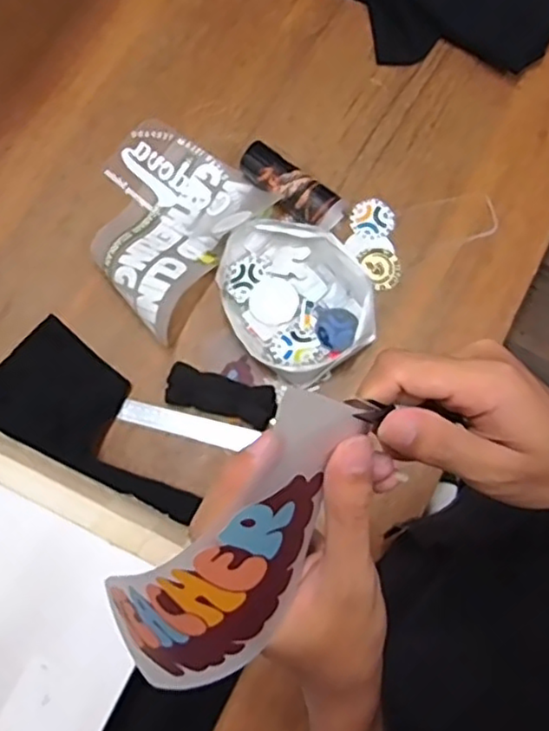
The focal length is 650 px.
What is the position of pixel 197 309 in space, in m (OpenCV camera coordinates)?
(-0.094, -0.069, 0.804)

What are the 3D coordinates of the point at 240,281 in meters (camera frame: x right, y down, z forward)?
(-0.041, -0.103, 0.799)

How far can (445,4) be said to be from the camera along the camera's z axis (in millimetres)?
863

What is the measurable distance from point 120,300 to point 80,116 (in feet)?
0.87

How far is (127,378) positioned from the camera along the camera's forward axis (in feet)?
2.60

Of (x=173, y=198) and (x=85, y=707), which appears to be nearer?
(x=85, y=707)

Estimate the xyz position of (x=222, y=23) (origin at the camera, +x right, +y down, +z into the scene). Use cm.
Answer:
(-7.1, -46.9, 89.9)

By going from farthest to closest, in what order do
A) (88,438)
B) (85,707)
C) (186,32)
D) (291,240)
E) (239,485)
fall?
(186,32)
(291,240)
(88,438)
(85,707)
(239,485)

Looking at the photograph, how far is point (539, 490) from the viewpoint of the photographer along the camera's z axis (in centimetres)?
27.3

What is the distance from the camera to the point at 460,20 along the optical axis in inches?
34.05

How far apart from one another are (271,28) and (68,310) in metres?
0.48

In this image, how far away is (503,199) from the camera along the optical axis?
2.723 ft

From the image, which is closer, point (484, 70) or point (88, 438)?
point (88, 438)

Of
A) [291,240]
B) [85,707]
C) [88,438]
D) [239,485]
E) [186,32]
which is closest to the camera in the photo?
[239,485]

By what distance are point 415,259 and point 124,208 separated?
14.75 inches

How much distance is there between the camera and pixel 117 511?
0.60 metres

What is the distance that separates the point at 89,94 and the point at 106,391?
40.4 cm

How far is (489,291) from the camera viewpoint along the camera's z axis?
81.0cm

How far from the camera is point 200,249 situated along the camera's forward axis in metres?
0.81

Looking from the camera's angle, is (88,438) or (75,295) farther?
(75,295)

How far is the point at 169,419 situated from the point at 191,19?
55.4 cm

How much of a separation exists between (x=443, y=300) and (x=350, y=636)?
0.60 meters

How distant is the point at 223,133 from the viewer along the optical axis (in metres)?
0.85
